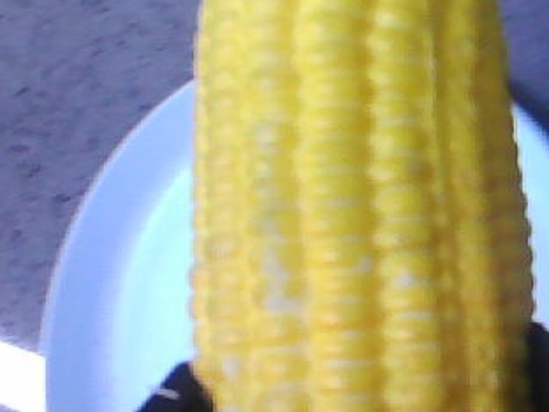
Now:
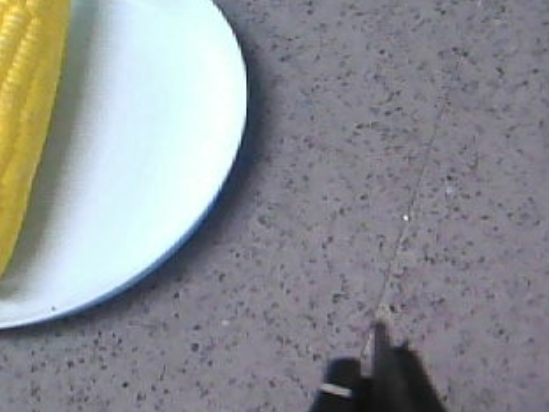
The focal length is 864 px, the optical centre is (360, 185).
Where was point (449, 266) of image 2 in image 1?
out of view
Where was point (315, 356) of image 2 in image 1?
out of view
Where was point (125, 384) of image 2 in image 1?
out of view
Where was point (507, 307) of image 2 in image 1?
out of view
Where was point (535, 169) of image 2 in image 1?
out of view
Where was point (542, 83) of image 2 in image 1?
out of view
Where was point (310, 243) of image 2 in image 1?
out of view
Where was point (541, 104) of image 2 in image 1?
out of view
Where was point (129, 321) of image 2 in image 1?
out of view
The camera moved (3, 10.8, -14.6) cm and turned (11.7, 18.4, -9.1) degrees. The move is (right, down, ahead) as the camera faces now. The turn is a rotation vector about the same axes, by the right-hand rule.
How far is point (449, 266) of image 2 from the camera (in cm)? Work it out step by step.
Match in image 1: out of view, so can't triangulate
Depth by eye ≈ 33.4 cm
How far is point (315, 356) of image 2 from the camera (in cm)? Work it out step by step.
Match in image 1: out of view, so can't triangulate
Depth by eye ≈ 32.2 cm
